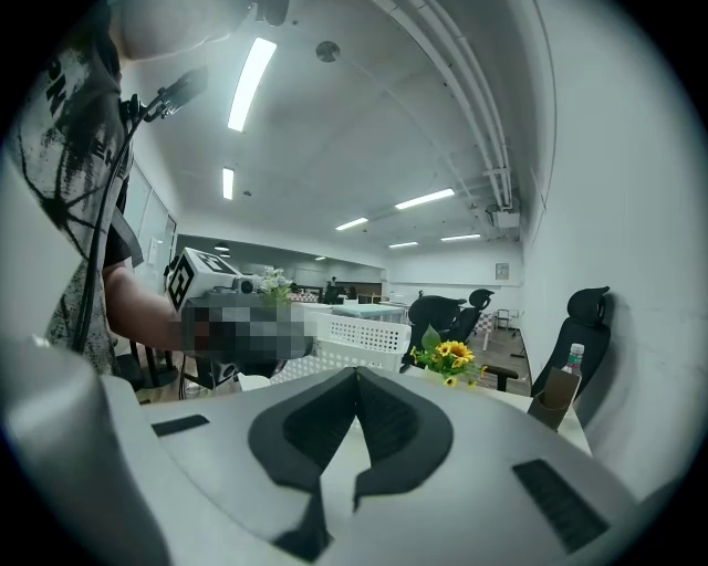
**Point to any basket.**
[364, 331]

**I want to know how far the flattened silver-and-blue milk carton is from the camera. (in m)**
not found

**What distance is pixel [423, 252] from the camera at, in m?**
6.46 meters

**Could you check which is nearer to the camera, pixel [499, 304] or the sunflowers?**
the sunflowers

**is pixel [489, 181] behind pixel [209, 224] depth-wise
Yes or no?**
no

